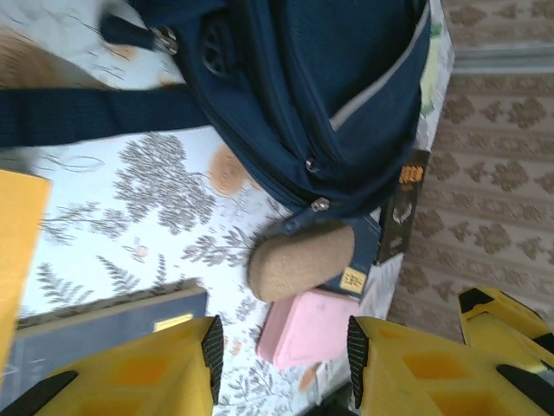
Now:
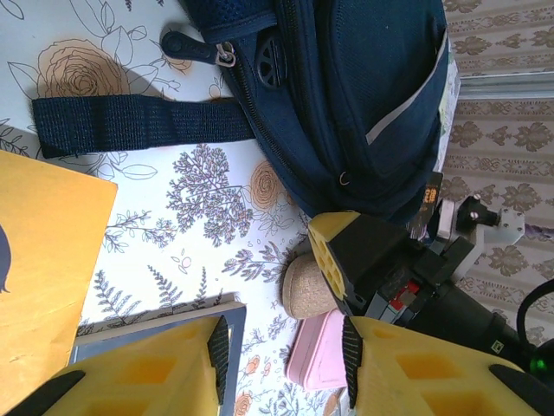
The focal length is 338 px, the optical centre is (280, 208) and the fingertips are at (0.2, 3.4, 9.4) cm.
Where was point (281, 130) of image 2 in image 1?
[234, 118]
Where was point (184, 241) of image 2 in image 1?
[138, 230]
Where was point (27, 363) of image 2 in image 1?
out of view
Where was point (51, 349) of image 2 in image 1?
out of view
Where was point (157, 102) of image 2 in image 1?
[95, 93]
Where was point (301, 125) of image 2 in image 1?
[261, 110]
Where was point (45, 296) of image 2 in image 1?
out of view
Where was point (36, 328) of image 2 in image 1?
out of view
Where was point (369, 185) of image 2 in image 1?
[339, 170]
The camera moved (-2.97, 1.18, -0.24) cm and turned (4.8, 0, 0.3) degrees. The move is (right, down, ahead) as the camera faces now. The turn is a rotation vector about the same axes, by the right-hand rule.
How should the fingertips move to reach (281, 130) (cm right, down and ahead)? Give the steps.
Match in image 1: (234, 118)
Lens distortion: small
With the camera's turn undone = (234, 118) rotated by (-4.8, 0, -0.3) degrees = (234, 148)
Shift in x = 234 − 281 = -47 px
Pixels from centre = 234 − 280 = -46 px
Depth = (focal length × move right − pixels from centre × move ahead) / shift = (338 × (-2.97) − (-46) × (-0.24)) / (-47) = (-1003.86 − 11.04) / (-47) = -1014.9 / (-47) = 21.6 cm
Right of the camera = (x − centre x) × depth / focal length = (281 − 280) × 21.6 / 338 = 0.1 cm
Down from the camera = (y − centre y) × depth / focal length = (130 − 208) × 21.6 / 338 = -5.0 cm
Offset = (right, down, depth) − fingertips = (0.1, -5.0, 21.6) − (0.2, 3.4, 9.4) = (-0.1, -8.4, 12.2) cm
If I closed now, would that point be between the fingertips? no
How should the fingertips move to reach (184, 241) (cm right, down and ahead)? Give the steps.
Match in image 1: (138, 230)
Lens distortion: small
With the camera's turn undone = (138, 230) rotated by (-4.8, 0, -0.3) degrees = (137, 259)
Shift in x = 137 − 184 = -47 px
Pixels from centre = 137 − 280 = -143 px
Depth = (focal length × move right − pixels from centre × move ahead) / shift = (338 × (-2.97) − (-143) × (-0.24)) / (-47) = (-1003.86 − 34.32) / (-47) = -1038.18 / (-47) = 22.1 cm
Right of the camera = (x − centre x) × depth / focal length = (184 − 280) × 22.1 / 338 = -6.3 cm
Down from the camera = (y − centre y) × depth / focal length = (241 − 208) × 22.1 / 338 = 2.2 cm
Offset = (right, down, depth) − fingertips = (-6.3, 2.2, 22.1) − (0.2, 3.4, 9.4) = (-6.5, -1.2, 12.7) cm
If I closed now, would that point be between the fingertips? no
